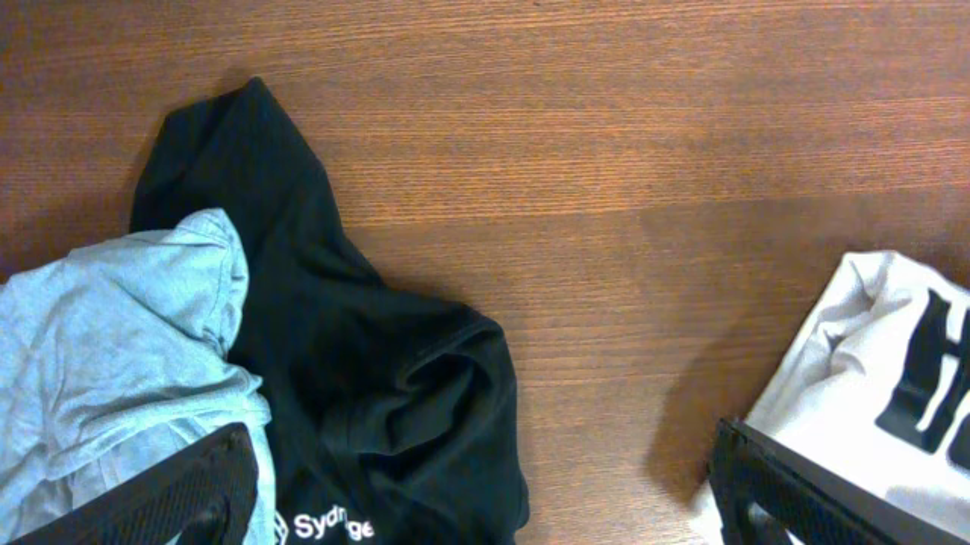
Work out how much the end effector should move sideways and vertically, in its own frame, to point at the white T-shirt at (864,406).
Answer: right 0.228 m and down 0.128 m
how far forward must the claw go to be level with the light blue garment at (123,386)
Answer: 0.119 m
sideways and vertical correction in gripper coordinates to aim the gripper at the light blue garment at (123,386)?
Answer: left 0.178 m and down 0.083 m
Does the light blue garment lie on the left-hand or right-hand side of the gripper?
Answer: left
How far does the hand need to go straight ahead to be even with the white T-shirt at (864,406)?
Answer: 0.157 m
